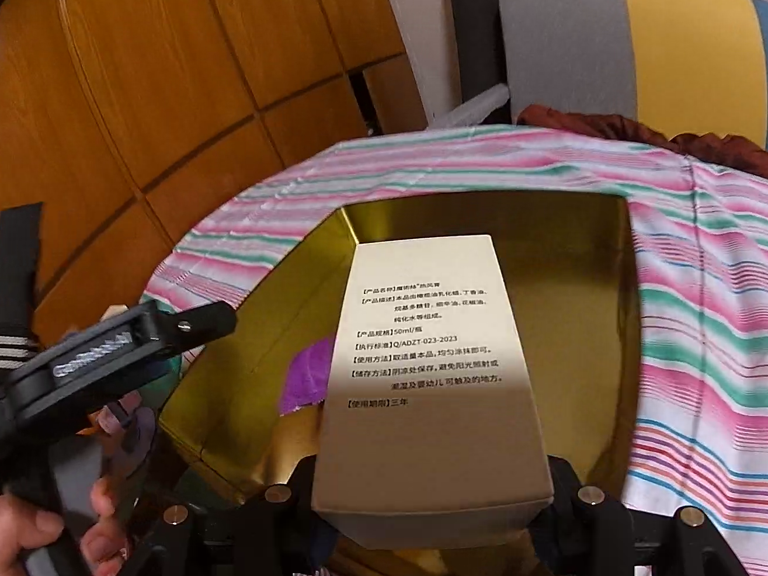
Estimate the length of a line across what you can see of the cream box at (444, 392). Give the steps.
True size ≈ 5.3 cm
Opposite edges: (325, 401), (531, 386)
Size in pixels = √((531 - 325)² + (401 - 386)²) = 207 px
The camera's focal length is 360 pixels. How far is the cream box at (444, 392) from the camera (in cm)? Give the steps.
Distance = focal length · true size / size in pixels = 360 · 5.3 / 207 = 9.2 cm
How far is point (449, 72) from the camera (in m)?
1.160
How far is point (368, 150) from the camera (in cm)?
63.4
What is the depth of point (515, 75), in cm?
83.1
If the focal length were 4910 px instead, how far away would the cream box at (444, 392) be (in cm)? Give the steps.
Distance = focal length · true size / size in pixels = 4910 · 5.3 / 207 = 125.7 cm
